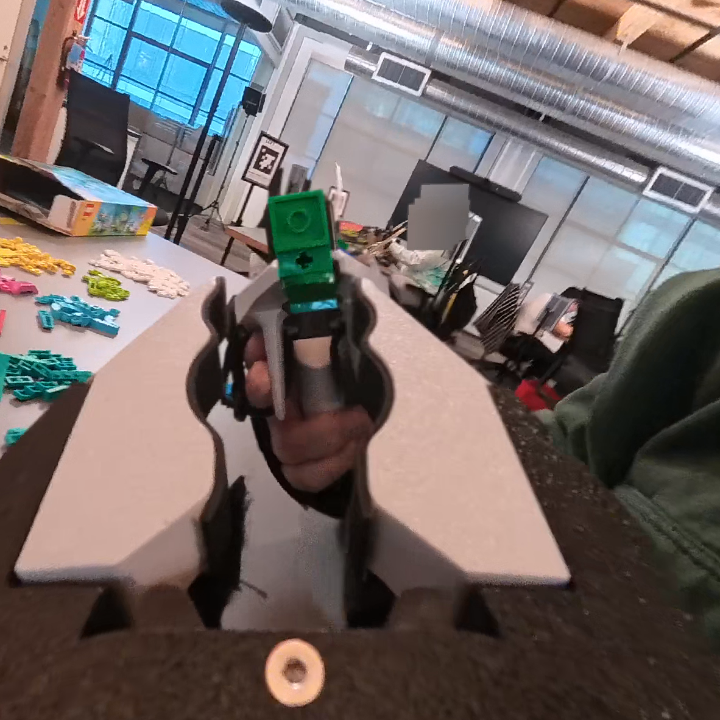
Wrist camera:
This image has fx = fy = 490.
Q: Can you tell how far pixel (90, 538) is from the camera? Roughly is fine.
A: The camera is separated from pixel (90, 538) by 6 centimeters.
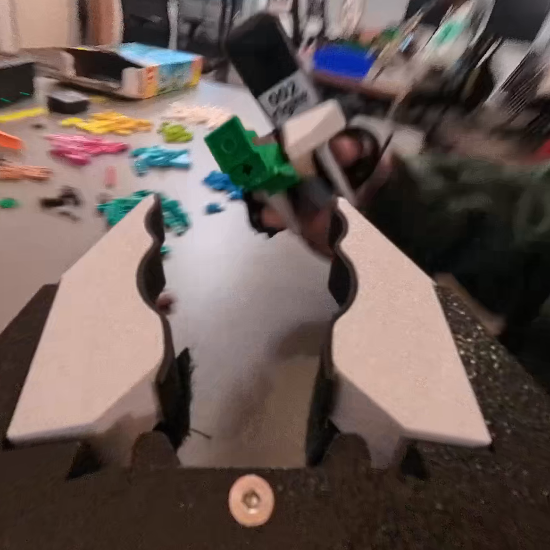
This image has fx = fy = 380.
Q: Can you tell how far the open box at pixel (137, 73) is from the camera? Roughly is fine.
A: The camera is separated from the open box at pixel (137, 73) by 66 centimeters.
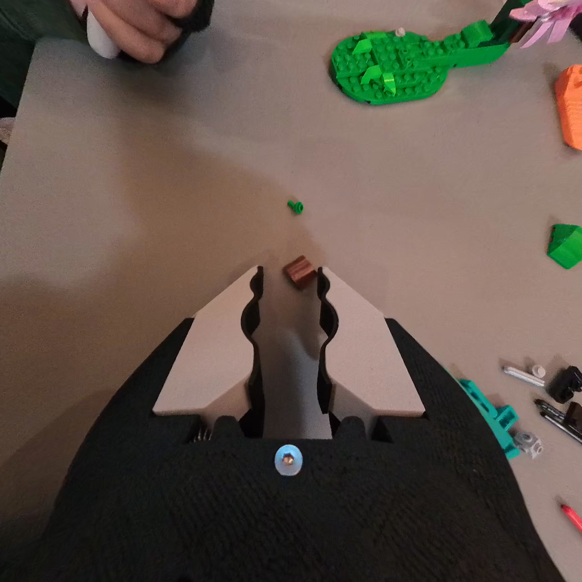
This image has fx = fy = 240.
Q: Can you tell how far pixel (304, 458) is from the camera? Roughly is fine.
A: The camera is separated from pixel (304, 458) by 5 centimeters.
